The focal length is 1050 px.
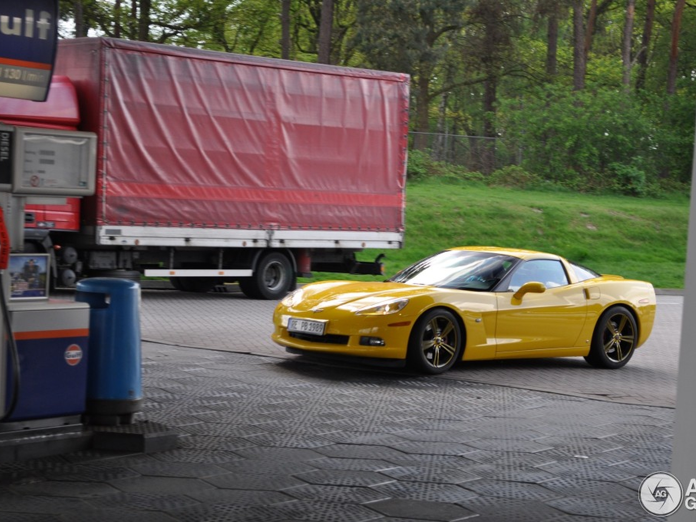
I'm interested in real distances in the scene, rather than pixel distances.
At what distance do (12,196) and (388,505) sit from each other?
117 inches

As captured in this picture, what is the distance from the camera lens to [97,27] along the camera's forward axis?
3572 centimetres

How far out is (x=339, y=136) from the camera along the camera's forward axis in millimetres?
19487

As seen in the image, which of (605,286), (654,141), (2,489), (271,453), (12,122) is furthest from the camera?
(654,141)

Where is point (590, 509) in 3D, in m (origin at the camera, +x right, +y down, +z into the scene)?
(1.35, 1.39, 5.85)

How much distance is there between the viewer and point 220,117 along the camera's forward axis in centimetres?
1804

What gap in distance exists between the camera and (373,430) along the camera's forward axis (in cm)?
781

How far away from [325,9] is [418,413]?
26.2 m

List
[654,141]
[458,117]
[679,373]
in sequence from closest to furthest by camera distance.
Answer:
[679,373], [654,141], [458,117]

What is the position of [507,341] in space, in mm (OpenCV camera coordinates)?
(1696, 856, 11170)

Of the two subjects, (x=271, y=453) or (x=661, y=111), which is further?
(x=661, y=111)

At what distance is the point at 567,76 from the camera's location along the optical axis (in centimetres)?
5046

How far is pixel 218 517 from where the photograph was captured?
5484 mm

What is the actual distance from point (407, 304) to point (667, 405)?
266cm

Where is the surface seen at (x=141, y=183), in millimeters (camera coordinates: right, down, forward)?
(-3355, -1268, 17130)

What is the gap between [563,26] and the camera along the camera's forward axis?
2255 inches

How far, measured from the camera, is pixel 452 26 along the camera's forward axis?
41.1 m

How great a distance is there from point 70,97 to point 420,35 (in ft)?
79.5

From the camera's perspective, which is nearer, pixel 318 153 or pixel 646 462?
pixel 646 462

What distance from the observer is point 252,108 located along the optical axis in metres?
18.3

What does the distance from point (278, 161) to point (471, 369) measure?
8316mm

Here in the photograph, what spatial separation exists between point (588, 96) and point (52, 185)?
120ft
